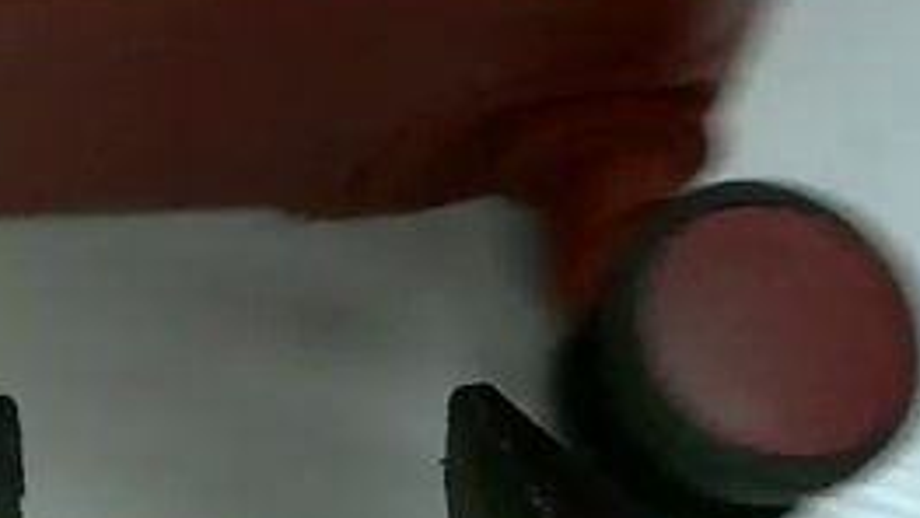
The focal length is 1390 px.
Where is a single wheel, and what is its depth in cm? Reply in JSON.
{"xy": [760, 337], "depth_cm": 22.0}
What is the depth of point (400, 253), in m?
0.291
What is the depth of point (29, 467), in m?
0.278
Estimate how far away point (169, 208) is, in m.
0.291
